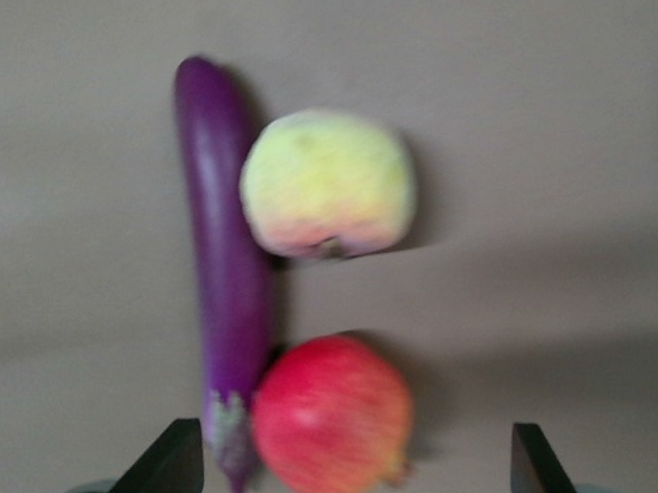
Along the approach vector, what's the offset from the TCP to the peach at <328, 188>? Tell me briefly.
Estimated 6.6 centimeters.
Along the approach vector, what's the offset from the TCP to the eggplant at <219, 129>? Tell me briefly.
Estimated 10.3 centimeters.
Tell me how to nudge the arm so it's aiming right at the eggplant at <219, 129>. Tell me briefly.
Just 7.4 centimeters to the left and 10.4 centimeters up.
